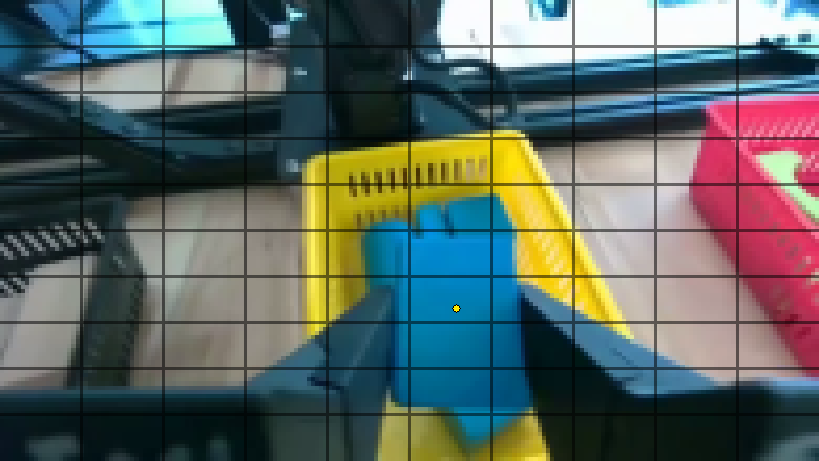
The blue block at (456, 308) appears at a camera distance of 10 centimeters.
